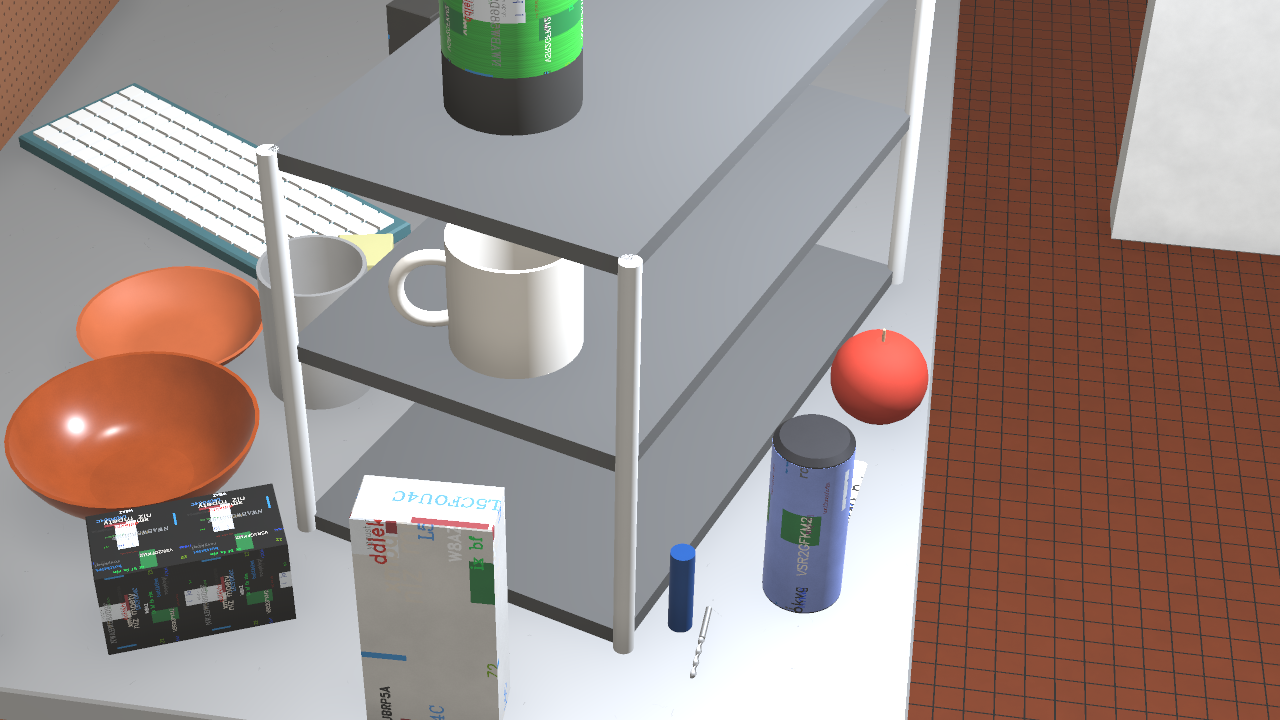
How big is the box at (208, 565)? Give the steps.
Real size ≈ 12.2 cm
Edges: (95, 586), (288, 551)
Size in pixels = √((288 − 95)² + (586 − 551)²) = 196 px
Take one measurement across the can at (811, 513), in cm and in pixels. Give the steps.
Real size ≈ 5.2 cm
Edges: (767, 510), (848, 516)
Size in pixels = √((848 − 767)² + (516 − 510)²) = 81 px
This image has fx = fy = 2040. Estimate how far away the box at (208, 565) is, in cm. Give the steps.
Depth = focal length × real size ÷ size in pixels = 2040 × 12.2 ÷ 196 = 127.0 cm
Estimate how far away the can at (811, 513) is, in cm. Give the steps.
Depth = focal length × real size ÷ size in pixels = 2040 × 5.2 ÷ 81 = 131.0 cm
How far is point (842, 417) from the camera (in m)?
1.527
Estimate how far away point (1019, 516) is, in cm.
254.9
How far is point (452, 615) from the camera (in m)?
1.211
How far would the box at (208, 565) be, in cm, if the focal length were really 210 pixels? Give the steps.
Depth = focal length × real size ÷ size in pixels = 210 × 12.2 ÷ 196 = 13.1 cm
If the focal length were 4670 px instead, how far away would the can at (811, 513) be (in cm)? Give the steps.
Depth = focal length × real size ÷ size in pixels = 4670 × 5.2 ÷ 81 = 299.8 cm
